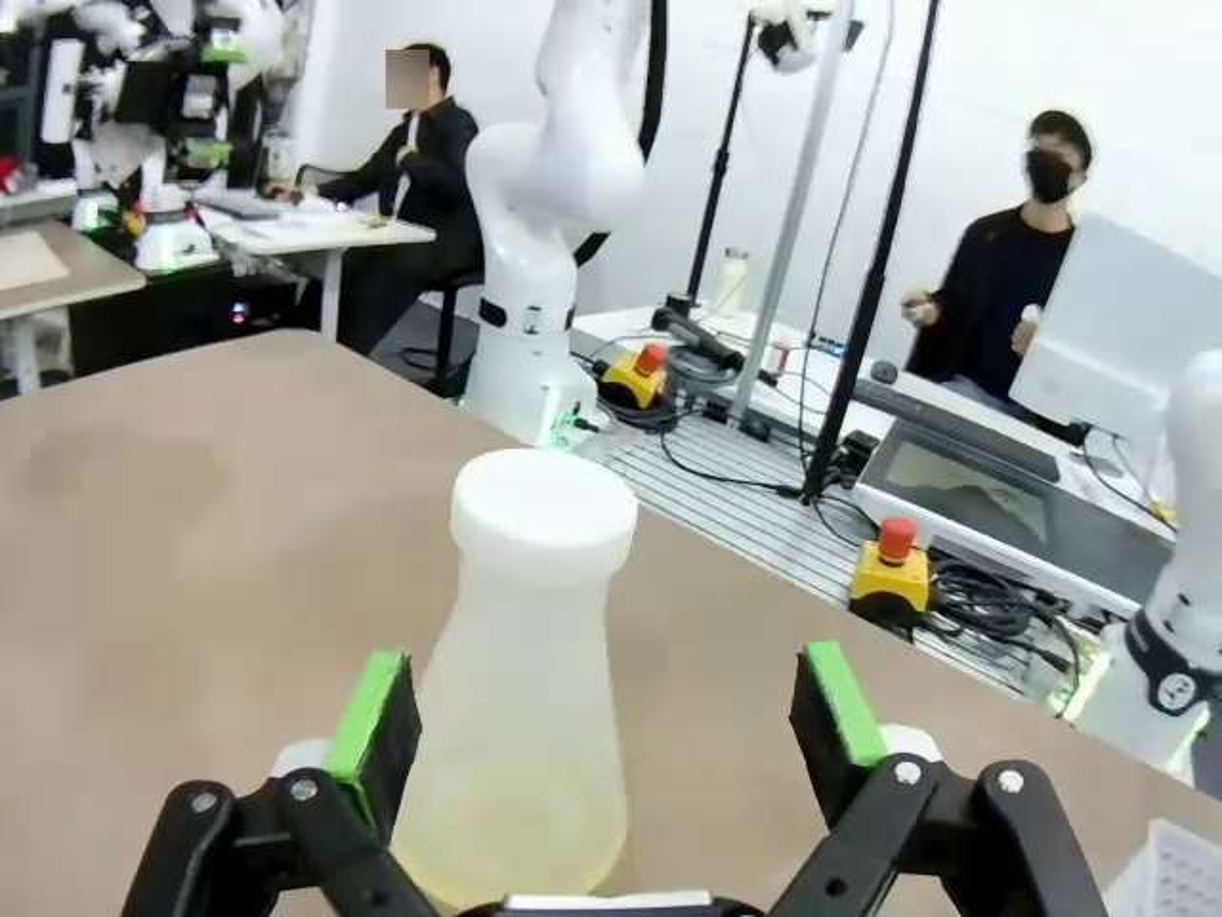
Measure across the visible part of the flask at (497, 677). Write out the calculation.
Actual size ≈ 5.8 cm
Edge pixels: (428, 665), (611, 698)
Size in the image = √((611 − 428)² + (698 − 665)²) = 186 px
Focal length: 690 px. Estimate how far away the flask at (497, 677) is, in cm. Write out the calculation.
Depth = focal length × actual size / size in the image = 690 × 5.8 / 186 = 21.5 cm
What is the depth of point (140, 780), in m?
0.23
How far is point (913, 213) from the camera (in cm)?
223.1
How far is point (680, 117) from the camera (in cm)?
259.3
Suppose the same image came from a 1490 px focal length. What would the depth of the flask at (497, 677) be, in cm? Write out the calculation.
Depth = focal length × actual size / size in the image = 1490 × 5.8 / 186 = 46.5 cm
